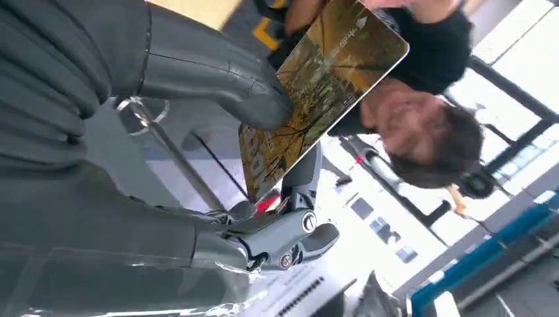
Q: What distance is the spot at pixel (314, 284) from the camera at? Don't use digits.
A: four hundred ninety-five centimetres
Q: How far from the camera would you say the spot at pixel (103, 161) is? Don't use digits.
A: one hundred ten centimetres
Q: Length of the straight line joining the spot at pixel (103, 161) and the spot at pixel (314, 284)? Don't use digits.
A: four hundred sixty centimetres
